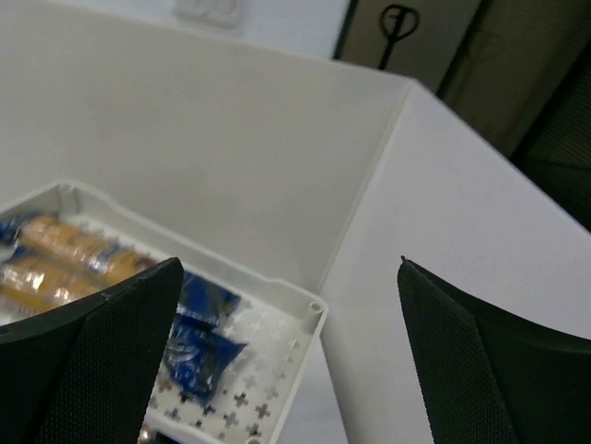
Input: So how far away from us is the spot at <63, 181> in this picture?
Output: approx. 49.0 centimeters
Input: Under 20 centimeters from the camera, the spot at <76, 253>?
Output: nope
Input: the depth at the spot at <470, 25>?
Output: approx. 285.6 centimeters
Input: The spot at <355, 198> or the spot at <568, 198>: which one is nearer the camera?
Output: the spot at <355, 198>
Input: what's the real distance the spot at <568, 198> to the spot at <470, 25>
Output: approx. 164.9 centimeters
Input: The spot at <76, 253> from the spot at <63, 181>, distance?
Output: approx. 12.6 centimeters
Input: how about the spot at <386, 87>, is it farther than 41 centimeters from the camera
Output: yep
